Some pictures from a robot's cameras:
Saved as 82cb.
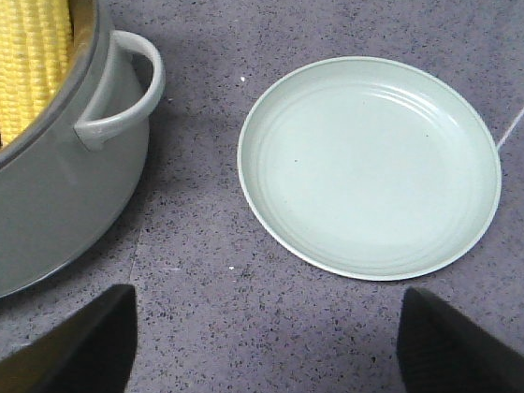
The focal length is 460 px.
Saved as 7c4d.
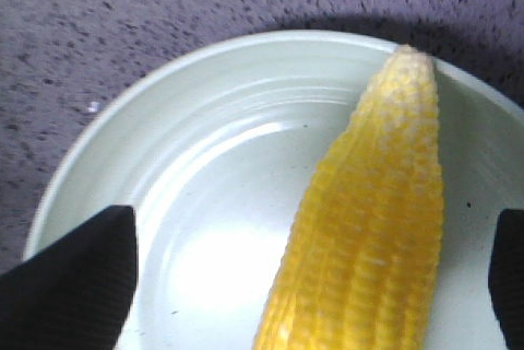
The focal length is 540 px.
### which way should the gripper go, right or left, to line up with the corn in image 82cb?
Left

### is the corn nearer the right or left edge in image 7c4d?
Right

